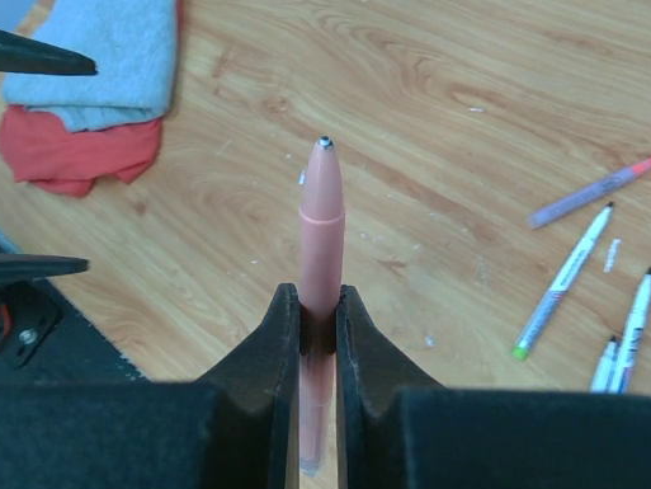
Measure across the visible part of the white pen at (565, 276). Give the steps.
Real size ≈ 13.2 cm
Endpoints: (517, 356), (611, 202)
Apparent size = √((611 − 517)² + (356 − 202)²) = 180 px
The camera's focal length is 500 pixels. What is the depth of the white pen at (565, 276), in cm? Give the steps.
Depth = focal length × real size ÷ apparent size = 500 × 13.2 ÷ 180 = 36.7 cm
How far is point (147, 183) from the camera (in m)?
0.499
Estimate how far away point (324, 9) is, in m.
0.494
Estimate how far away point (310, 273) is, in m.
0.118
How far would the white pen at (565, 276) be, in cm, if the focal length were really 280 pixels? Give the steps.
Depth = focal length × real size ÷ apparent size = 280 × 13.2 ÷ 180 = 20.5 cm
